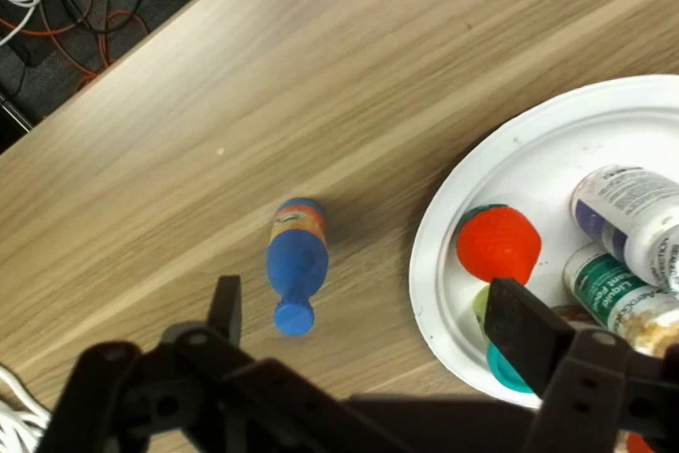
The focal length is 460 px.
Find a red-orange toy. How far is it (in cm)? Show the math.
Pixel: (498, 244)
Opposite edges: (484, 281), (511, 207)
Span in pixels = √((511 − 484)² + (281 − 207)²) = 79 px
Actual span ≈ 4.3 cm
Depth = focal length × actual span / span in pixels = 460 × 4.3 / 79 = 25.0 cm
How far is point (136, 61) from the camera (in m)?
0.267
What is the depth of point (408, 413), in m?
0.092
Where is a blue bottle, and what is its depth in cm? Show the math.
Pixel: (297, 260)
Opposite edges: (266, 267), (327, 267)
Span in pixels = 327 − 266 = 61 px
Actual span ≈ 3.0 cm
Depth = focal length × actual span / span in pixels = 460 × 3.0 / 61 = 22.6 cm
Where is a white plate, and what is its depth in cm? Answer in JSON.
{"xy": [605, 124], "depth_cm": 25.0}
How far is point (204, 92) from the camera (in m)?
0.270
